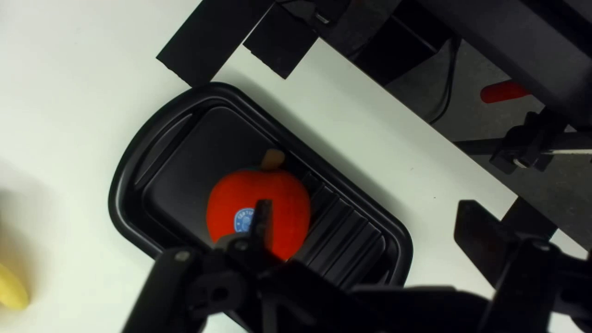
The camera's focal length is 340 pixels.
The surface at (173, 130) and the surface at (280, 226): which one is nearer to the camera?

The surface at (280, 226)

Has the surface at (109, 229) got more than 200 mm of space between it and the camera? Reply YES or NO.

YES

Judging from the image, how far is the surface at (173, 130) from the surface at (495, 29)?

Approx. 261 mm

How far back is the surface at (416, 265) relative to the surface at (534, 151), as seen by the camera?

Approx. 56 mm

How far apart, point to point, are the surface at (416, 265) and the surface at (112, 286)?

Approx. 284 mm

What's the z-distance of the surface at (112, 286) from the camera?

Approx. 310 mm

What is the distance between the surface at (280, 226) and the surface at (534, 151), measured point to point?

Approx. 212 mm

